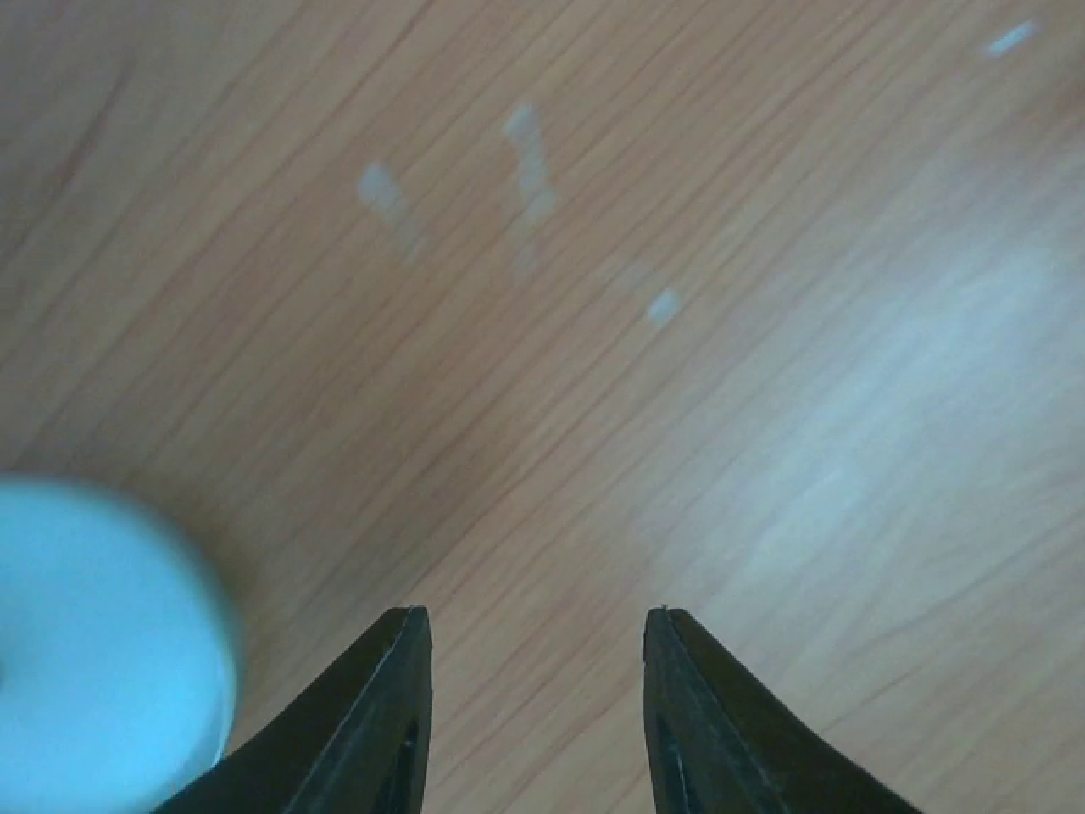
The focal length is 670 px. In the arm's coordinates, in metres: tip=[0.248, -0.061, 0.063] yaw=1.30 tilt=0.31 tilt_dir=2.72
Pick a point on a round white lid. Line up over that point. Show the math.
Round white lid: pixel (102, 652)
Spot straight below the gripper: (529, 536)
Offset right in the image ~ -0.094 m
Offset up in the image ~ -0.025 m
Image right, in the arm's axes = (cos(yaw), sin(yaw)) = (cos(1.30), sin(1.30)) = (0.267, 0.964)
Image up, in the arm's axes = (-sin(yaw), cos(yaw)) = (-0.964, 0.267)
Move = offset right * image right + offset up * image up = -0.094 * (0.267, 0.964) + (-0.025) * (-0.964, 0.267) = (-0.001, -0.097) m
Goal = tip + move = (0.248, -0.061) + (-0.001, -0.097) = (0.247, -0.158) m
Length of the move = sqrt((-0.001)**2 + (-0.097)**2) = 0.097 m
Lined up before moving (within 0.02 m)? 0.097 >= 0.02, so no
